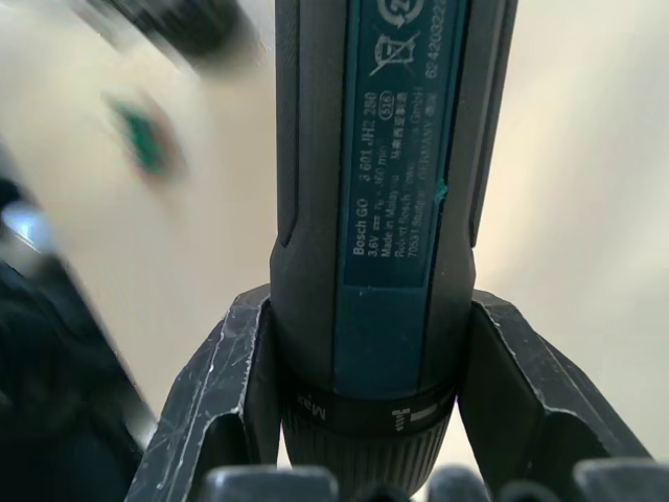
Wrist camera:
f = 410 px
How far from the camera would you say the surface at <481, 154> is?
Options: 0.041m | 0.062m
0.062m

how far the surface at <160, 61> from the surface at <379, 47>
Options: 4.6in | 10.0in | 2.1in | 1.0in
10.0in

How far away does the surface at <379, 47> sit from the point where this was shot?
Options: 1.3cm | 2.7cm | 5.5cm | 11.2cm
5.5cm

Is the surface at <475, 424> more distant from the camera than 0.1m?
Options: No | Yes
No

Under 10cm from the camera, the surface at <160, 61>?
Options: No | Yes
No

